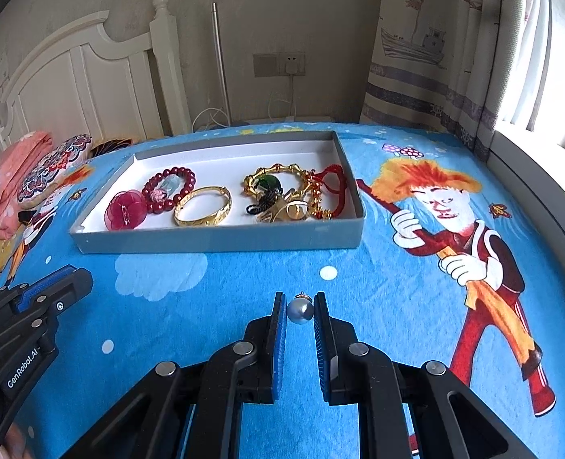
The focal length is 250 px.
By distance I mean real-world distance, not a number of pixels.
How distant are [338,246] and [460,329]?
0.379ft

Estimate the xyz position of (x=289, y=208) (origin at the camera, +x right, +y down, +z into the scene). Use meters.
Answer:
(0.006, -0.017, 0.209)

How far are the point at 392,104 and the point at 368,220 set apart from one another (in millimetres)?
442

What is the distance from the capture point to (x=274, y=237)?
186 mm

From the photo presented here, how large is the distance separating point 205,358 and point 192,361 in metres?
0.010

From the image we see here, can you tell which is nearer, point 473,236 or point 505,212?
point 473,236

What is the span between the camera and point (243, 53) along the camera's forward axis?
69.6 cm

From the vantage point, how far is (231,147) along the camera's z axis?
0.313 meters

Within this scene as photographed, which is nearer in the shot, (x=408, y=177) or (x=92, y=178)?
(x=408, y=177)

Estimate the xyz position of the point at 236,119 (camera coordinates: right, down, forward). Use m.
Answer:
(-0.176, -0.415, 0.867)

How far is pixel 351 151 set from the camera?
0.316 m

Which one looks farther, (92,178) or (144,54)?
(144,54)

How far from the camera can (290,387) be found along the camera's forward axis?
0.123m

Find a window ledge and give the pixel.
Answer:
(559, 198)

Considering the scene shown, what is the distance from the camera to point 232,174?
289 mm

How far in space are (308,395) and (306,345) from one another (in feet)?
0.107

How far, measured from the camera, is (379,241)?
0.200 metres

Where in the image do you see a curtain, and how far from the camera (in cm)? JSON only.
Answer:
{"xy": [438, 54], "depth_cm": 38.2}

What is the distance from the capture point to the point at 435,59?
39.4 centimetres
